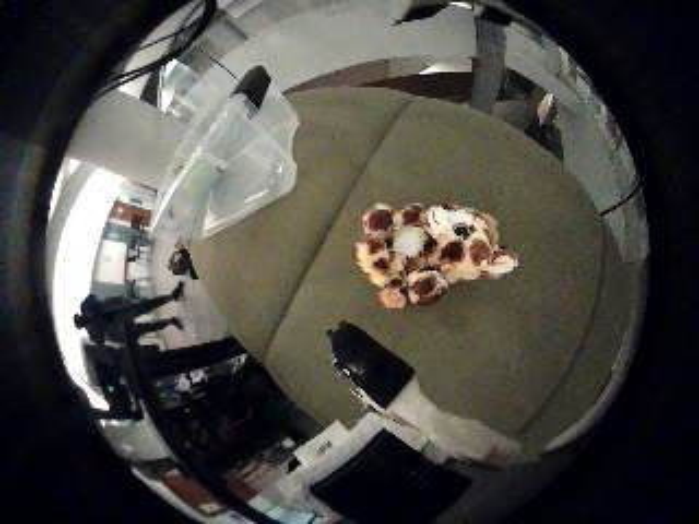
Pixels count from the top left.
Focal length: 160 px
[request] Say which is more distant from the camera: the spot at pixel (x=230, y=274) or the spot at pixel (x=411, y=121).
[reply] The spot at pixel (x=230, y=274).
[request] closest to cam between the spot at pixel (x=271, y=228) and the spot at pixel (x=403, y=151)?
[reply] The spot at pixel (x=403, y=151).
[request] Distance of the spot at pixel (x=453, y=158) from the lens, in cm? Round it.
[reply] Approximately 22 centimetres.
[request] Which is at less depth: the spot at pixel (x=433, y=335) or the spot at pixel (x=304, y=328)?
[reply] The spot at pixel (x=433, y=335).
